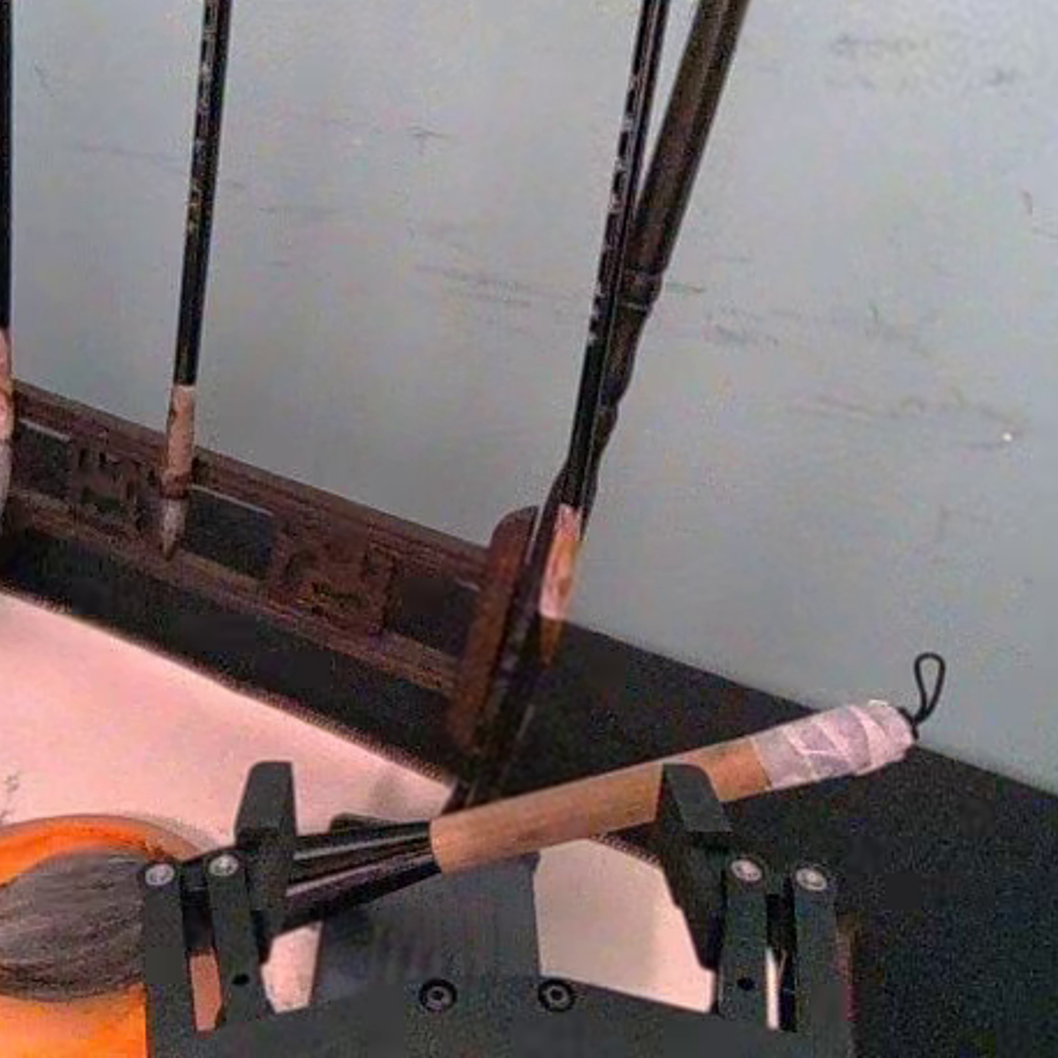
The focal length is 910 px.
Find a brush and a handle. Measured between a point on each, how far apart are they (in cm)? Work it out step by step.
Brush: pixel (49, 936), depth ~ 23.7 cm
Handle: pixel (848, 740), depth ~ 20.5 cm
Gap across the image ~ 20.4 cm
Depth gap = 23.7 - 20.5 = 3.2 cm
Distance = sqrt(gap across the image**2 + depth gap**2) = sqrt(20.4**2 + 3.2**2) = 20.6 cm
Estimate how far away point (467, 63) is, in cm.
40.6
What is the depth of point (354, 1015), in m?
0.09
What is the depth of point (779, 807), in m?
0.38
